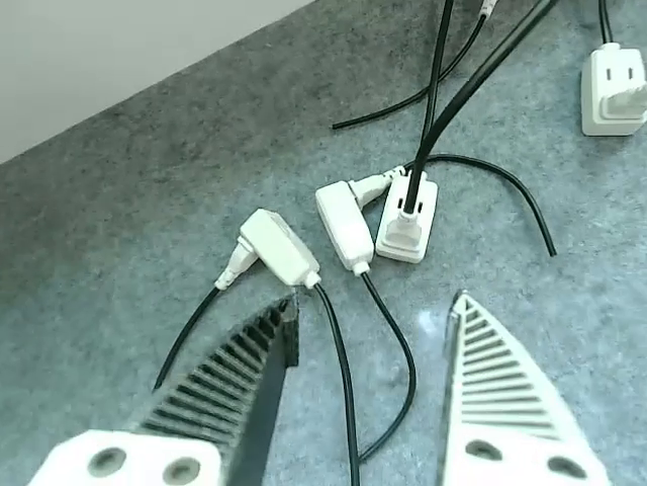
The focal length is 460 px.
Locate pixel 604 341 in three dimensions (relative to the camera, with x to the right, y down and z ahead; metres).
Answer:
(0.161, 0.057, 0.264)

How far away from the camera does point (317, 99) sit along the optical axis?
32.8cm

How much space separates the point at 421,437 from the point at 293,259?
0.419 ft

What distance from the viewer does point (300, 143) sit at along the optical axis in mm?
322

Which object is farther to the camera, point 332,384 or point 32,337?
point 32,337

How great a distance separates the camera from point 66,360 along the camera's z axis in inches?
12.27

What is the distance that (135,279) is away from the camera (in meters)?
0.32

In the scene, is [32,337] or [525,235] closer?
[525,235]

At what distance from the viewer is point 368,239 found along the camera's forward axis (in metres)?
0.27

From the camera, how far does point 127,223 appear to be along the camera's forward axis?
1.079 feet

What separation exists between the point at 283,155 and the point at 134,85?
0.404 ft

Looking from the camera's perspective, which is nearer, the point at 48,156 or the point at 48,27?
the point at 48,27

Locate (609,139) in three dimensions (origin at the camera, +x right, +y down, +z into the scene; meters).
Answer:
(0.179, -0.065, 0.288)

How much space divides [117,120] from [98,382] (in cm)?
19.1

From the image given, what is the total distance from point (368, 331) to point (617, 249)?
0.16 m

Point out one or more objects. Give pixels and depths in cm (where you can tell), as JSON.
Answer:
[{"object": "black cable", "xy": [344, 376]}, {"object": "loose white two-prong plug", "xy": [274, 246], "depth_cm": 27.8}, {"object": "white outlet socket", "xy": [406, 217], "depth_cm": 25.5}, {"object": "black lead", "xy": [435, 91], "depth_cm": 31.1}, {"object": "grey carpeted bench", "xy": [122, 203], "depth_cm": 33.3}]

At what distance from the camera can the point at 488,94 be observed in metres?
0.31

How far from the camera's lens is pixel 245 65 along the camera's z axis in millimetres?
343
